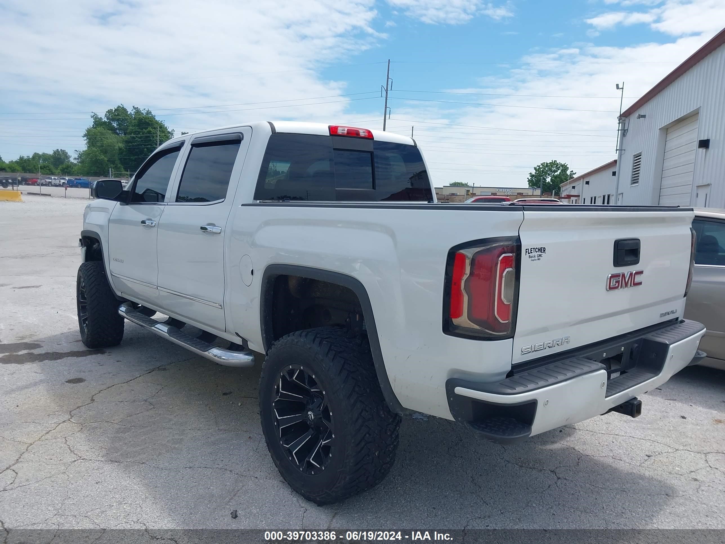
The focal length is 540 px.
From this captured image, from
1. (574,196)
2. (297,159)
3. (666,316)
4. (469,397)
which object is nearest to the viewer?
(469,397)

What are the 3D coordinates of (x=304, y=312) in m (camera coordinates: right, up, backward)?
(-0.37, -0.26, -3.53)

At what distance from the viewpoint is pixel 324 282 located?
3209mm

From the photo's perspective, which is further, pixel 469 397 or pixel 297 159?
pixel 297 159

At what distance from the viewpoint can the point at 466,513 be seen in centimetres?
284

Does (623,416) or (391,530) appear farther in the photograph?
(623,416)

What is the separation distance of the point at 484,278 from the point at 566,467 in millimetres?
1836

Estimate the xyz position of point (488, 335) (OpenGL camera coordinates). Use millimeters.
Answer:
(510, -257, -2207)

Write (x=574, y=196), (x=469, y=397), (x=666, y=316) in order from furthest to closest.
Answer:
(x=574, y=196)
(x=666, y=316)
(x=469, y=397)

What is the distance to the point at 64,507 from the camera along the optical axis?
2840 millimetres

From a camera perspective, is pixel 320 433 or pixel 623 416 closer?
pixel 320 433

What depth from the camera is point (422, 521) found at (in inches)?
108

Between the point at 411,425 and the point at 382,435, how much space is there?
1.36 meters

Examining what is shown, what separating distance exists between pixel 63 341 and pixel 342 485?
4.62 meters

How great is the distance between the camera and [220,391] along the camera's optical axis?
4.54 m

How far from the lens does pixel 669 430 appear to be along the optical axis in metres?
3.89

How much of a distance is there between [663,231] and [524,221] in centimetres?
130

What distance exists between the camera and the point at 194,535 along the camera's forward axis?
2621 millimetres

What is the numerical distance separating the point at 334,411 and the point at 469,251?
1.03 m

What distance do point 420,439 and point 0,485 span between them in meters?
2.50

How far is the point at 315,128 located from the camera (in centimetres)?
400

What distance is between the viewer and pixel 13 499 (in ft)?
9.51

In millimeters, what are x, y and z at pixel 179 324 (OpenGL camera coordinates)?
(-1727, -494, -5156)
